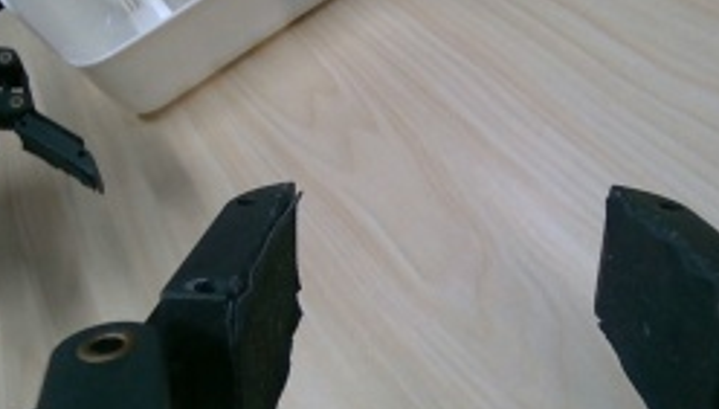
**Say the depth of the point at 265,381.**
8.3 centimetres

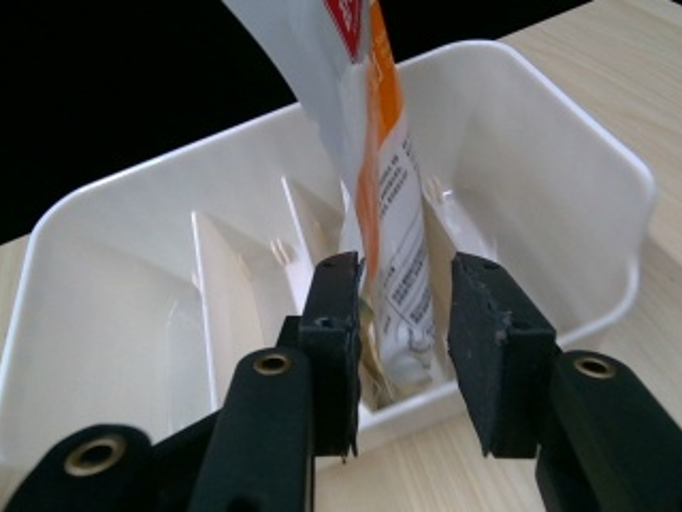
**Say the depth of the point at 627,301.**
16.2 centimetres

